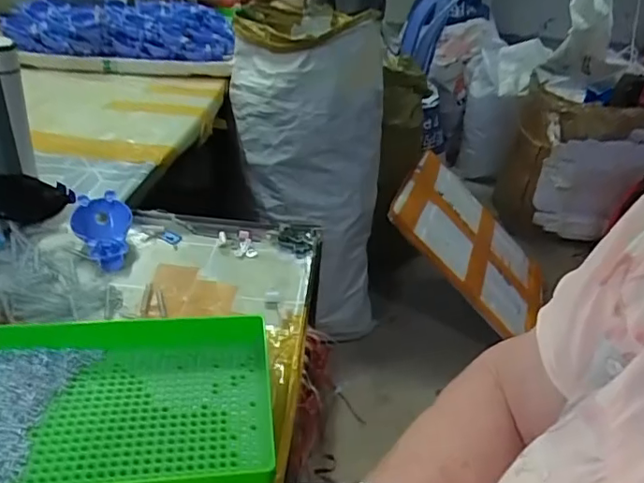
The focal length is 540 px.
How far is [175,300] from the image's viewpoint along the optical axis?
1.700 ft

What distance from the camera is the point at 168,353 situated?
43.8 cm

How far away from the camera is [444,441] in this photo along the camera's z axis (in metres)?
0.328

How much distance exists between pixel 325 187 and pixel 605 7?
33.24 inches

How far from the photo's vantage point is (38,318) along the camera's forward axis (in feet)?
1.539

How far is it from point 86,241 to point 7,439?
240 mm

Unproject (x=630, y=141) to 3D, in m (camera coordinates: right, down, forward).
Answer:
(0.965, -0.312, 1.680)

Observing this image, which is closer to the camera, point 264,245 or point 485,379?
point 485,379

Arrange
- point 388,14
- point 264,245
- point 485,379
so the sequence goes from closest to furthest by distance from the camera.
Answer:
point 485,379 → point 264,245 → point 388,14

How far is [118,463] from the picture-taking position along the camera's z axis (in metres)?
0.354

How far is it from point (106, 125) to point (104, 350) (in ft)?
2.498

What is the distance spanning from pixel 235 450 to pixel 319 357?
275 mm

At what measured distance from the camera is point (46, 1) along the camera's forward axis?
126.6 centimetres

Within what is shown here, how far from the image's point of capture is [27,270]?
0.520 meters

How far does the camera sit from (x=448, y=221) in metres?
1.508

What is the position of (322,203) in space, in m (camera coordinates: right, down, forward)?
(0.001, -0.089, 1.272)

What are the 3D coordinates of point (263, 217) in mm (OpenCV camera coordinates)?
(-138, -56, 1271)

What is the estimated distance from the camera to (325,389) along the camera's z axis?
0.635 metres

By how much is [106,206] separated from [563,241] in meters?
1.725

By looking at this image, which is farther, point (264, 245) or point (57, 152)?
point (57, 152)

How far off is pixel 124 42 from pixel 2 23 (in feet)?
0.815

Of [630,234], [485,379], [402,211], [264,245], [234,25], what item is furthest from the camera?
[402,211]

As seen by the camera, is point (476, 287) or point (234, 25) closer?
point (234, 25)
